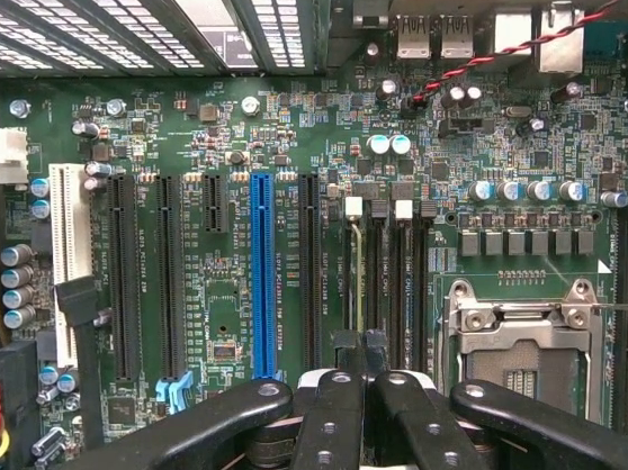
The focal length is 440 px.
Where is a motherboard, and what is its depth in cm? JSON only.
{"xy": [248, 218], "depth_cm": 19.8}
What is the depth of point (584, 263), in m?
0.202
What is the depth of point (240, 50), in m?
0.188
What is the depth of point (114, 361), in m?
0.195
